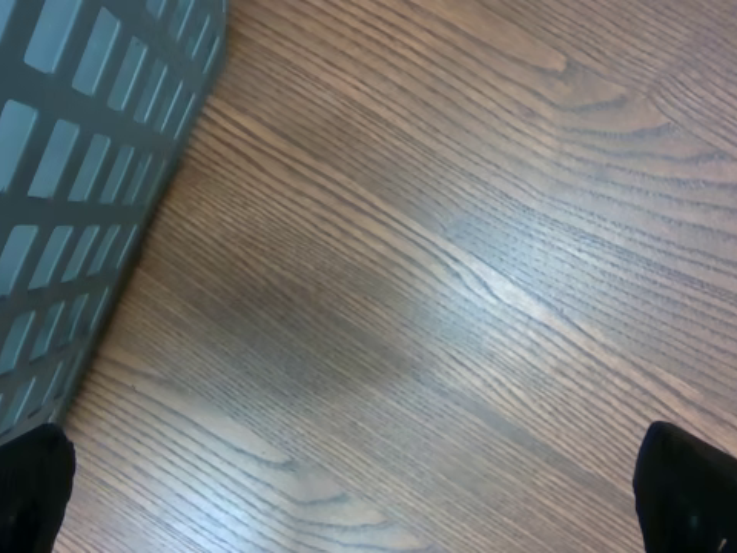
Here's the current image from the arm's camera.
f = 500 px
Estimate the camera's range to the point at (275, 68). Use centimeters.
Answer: 29.0 centimeters.
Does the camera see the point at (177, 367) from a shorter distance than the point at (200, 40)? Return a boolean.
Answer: False
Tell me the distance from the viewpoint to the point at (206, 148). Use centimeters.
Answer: 29.3 centimeters.
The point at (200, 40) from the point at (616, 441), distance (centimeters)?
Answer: 31.3 centimeters.
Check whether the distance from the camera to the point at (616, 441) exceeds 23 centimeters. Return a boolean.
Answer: True
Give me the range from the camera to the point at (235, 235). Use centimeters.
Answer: 29.6 centimeters.
